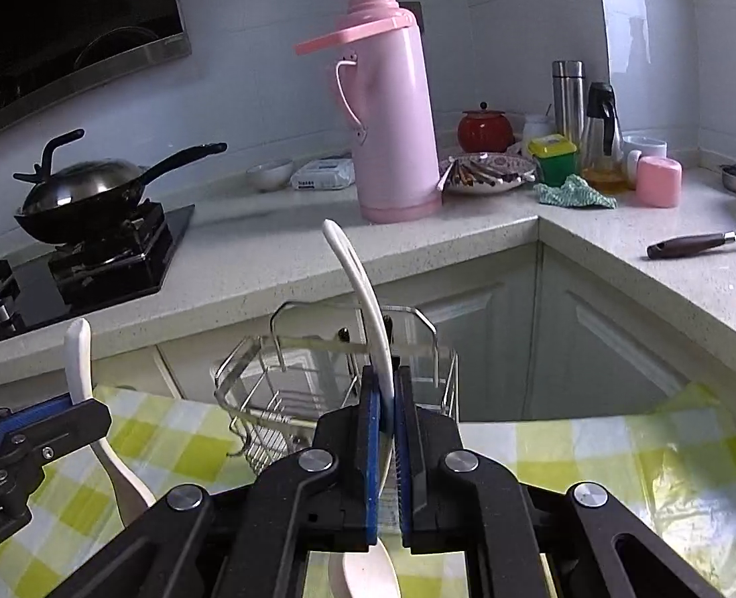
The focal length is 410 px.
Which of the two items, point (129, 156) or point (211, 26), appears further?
point (129, 156)

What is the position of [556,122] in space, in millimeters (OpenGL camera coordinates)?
(361, 336, -683)

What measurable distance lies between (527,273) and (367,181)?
0.961ft

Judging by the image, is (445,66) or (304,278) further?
(445,66)

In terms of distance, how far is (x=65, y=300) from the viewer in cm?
56.6

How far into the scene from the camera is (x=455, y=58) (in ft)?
3.222

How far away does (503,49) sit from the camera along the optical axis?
0.843 metres

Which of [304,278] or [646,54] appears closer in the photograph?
[304,278]

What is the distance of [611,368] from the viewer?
0.517m

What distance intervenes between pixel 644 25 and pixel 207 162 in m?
1.058

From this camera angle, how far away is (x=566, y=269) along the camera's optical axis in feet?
1.855

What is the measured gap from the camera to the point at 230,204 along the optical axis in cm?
88.3

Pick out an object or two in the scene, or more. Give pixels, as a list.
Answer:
- white spoon [366, 587]

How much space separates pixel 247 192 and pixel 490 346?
2.176 ft

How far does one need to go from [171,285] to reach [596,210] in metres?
0.641

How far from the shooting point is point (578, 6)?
55.9cm

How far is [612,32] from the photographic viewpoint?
532 millimetres

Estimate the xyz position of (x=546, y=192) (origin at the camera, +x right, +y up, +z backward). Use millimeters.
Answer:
(287, 170, -604)
